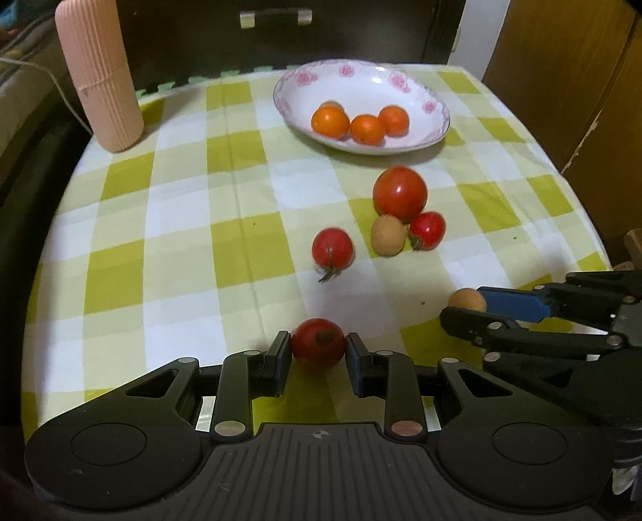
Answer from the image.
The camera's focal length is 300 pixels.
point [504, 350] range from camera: 11.7cm
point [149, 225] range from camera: 21.8cm
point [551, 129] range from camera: 58.1cm
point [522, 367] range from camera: 9.8cm
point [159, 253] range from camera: 20.7cm
